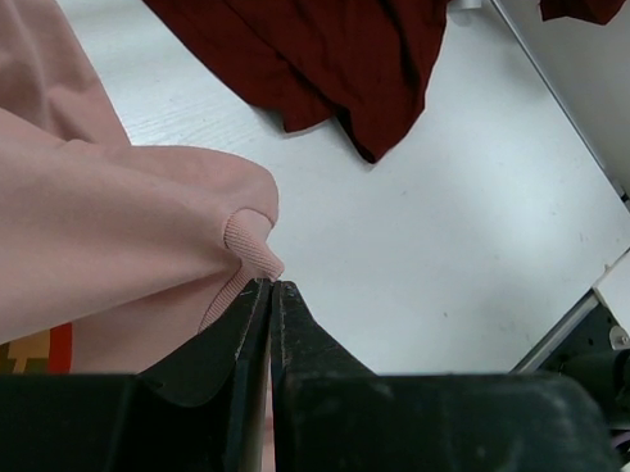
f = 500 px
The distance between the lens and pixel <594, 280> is 53.0 centimetres.
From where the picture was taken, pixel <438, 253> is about 44.6 centimetres away.
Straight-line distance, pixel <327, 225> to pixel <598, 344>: 30.1 centimetres.
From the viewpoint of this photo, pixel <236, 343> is 9.4 centimetres away.
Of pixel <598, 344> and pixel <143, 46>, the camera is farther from pixel <598, 344>.
